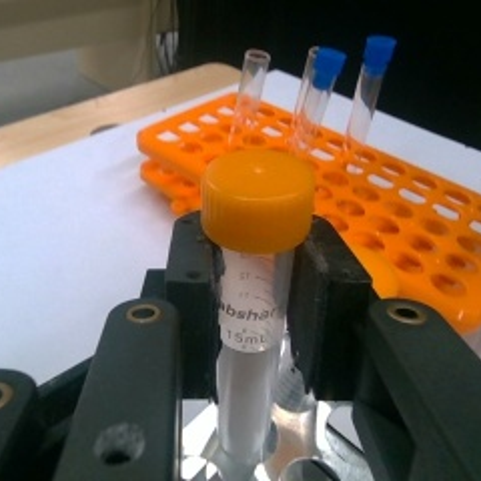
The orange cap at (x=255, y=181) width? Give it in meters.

0.022 m

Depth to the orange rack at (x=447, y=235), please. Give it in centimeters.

25.3 cm

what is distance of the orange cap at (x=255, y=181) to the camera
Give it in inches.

3.4 in

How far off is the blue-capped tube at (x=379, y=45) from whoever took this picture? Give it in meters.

0.250 m

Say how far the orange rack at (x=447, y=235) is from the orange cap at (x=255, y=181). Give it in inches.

8.4 in

